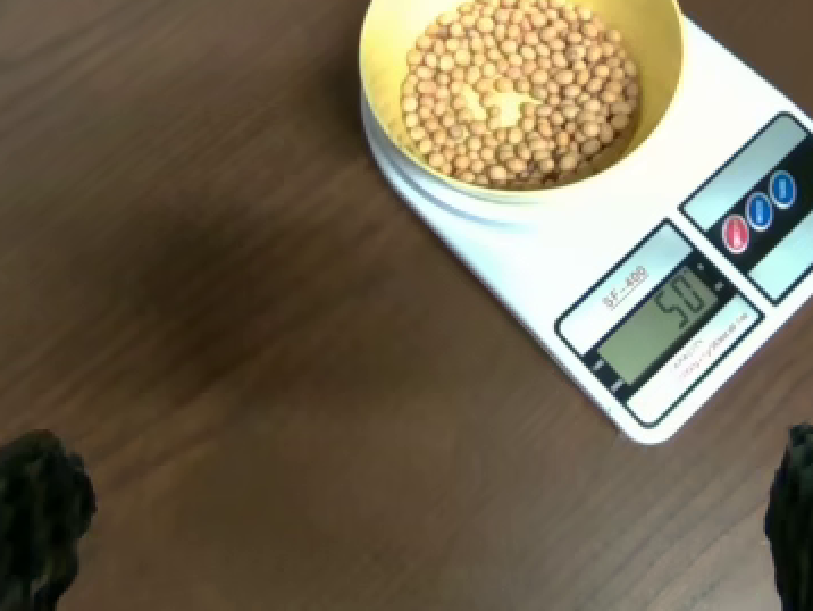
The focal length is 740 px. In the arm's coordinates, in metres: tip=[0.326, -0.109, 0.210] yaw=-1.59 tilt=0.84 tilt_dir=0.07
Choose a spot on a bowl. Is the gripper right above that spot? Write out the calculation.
Bowl: at (382, 39)
Going straight down, the gripper lands at: (484, 508)
Gap right in the picture: about -0.035 m
Gap up in the picture: about 0.175 m
Picture right, in the arm's axes = (cos(yaw), sin(yaw)) = (cos(-1.59), sin(-1.59)) = (-0.019, -1.000)
Picture up, in the arm's axes = (-sin(yaw), cos(yaw)) = (1.000, -0.019)
Move = gap right * picture right + gap up * picture up = -0.035 * (-0.019, -1.000) + 0.175 * (1.000, -0.019) = (0.176, 0.032) m
New position = tip + move = (0.326, -0.109) + (0.176, 0.032) = (0.502, -0.077) m
Distance to move = sqrt(0.176^2 + 0.032^2) = 0.179 m
Lined up (within 0.02 m)? 0.179 >= 0.02, so no
